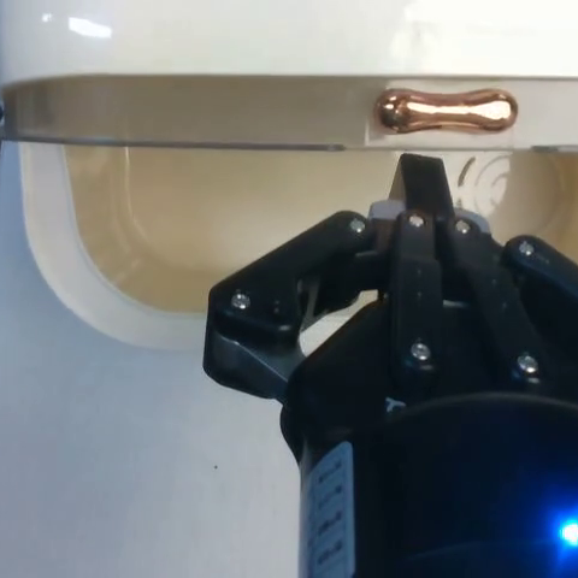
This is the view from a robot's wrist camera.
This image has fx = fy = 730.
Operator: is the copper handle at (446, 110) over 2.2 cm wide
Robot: no
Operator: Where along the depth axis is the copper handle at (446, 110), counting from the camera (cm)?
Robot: roughly 22.9 cm
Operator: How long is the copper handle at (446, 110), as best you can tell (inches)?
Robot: roughly 1.8 in
